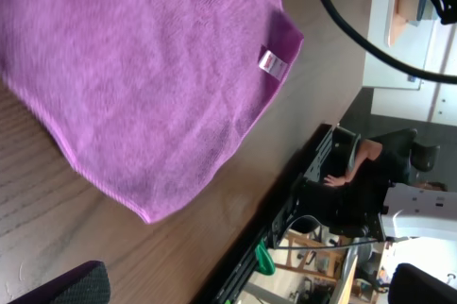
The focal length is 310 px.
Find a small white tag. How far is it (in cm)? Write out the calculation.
Position in the image: (272, 64)
Edges: (261, 57), (284, 71)
Size in the image = sqrt((284 - 261)^2 + (71 - 57)^2) = 27 px
Physical size ≈ 3.0 cm
Depth = focal length * physical size / size in the image = 310 * 3.0 / 27 = 34.4 cm
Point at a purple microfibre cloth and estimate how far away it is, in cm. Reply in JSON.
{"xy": [140, 79], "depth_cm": 21.9}
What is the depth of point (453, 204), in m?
0.386
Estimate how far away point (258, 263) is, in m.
0.451
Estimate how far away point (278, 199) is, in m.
0.480
